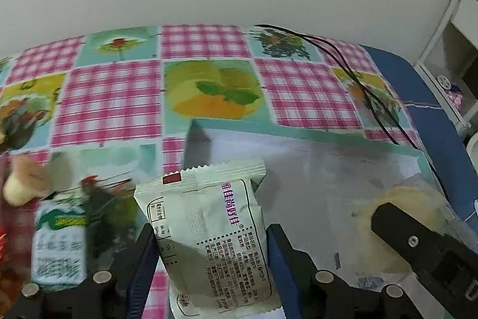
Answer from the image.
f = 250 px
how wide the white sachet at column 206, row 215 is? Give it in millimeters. Close to 49 mm.
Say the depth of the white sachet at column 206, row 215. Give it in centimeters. 10.9 cm.
